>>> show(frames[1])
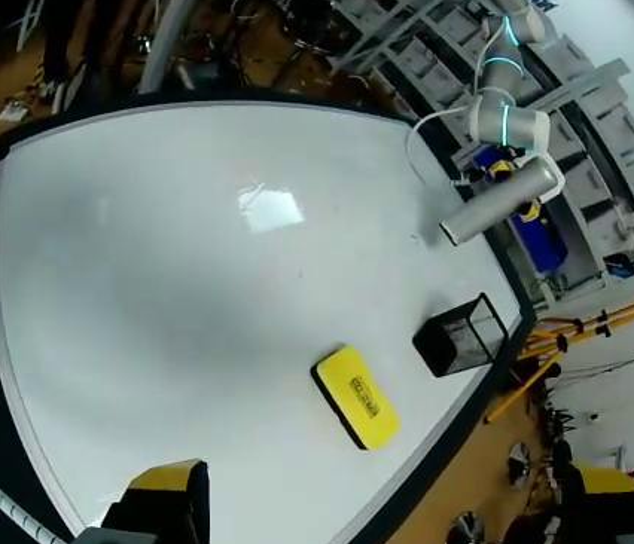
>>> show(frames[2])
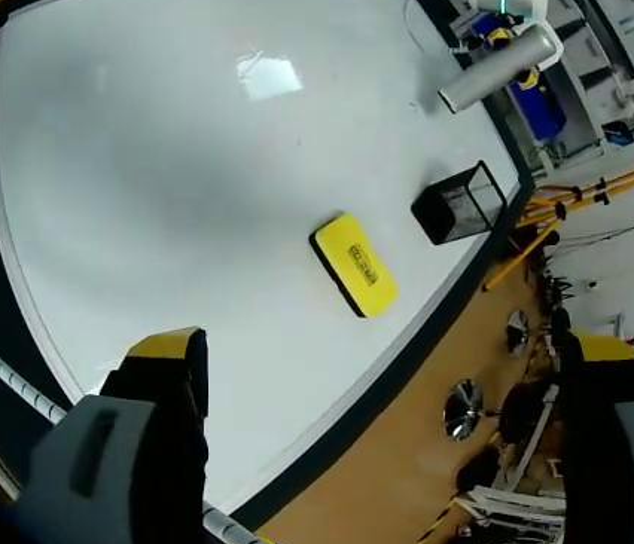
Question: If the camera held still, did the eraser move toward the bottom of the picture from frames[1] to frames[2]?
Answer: no

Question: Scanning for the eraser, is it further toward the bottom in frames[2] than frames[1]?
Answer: no

